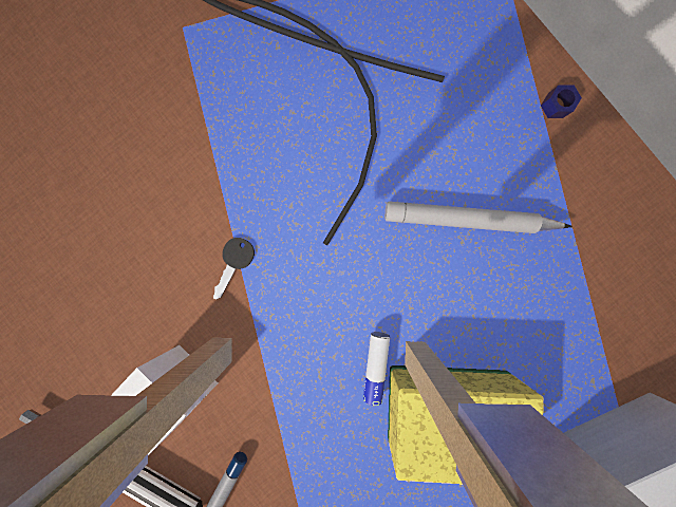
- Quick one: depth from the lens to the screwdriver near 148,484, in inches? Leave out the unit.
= 7.9
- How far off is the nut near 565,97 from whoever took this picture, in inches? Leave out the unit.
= 7.9
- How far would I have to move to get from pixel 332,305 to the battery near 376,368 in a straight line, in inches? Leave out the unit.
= 2.2
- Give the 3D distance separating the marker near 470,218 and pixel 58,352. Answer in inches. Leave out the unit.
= 13.3
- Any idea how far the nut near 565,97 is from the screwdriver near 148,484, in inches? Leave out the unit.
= 16.7
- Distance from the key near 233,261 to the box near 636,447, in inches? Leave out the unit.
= 11.7
